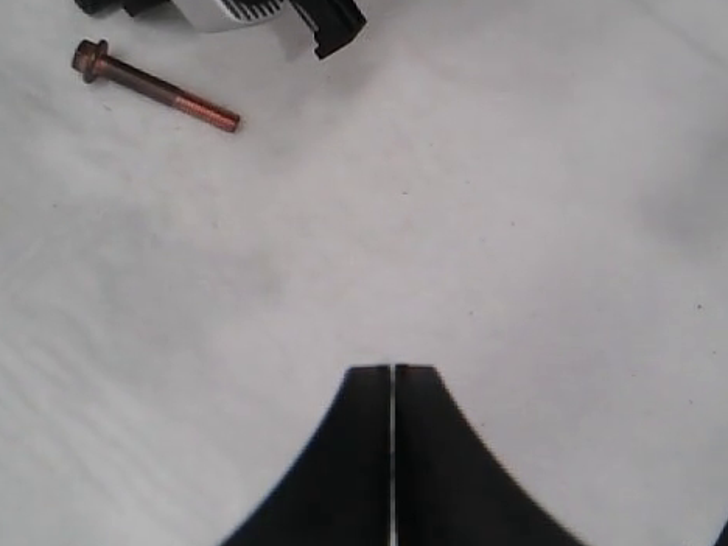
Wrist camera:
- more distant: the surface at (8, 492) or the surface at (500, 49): the surface at (500, 49)
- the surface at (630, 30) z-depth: 16.5 in
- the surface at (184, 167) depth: 13.4 in
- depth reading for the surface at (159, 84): 13.3 in
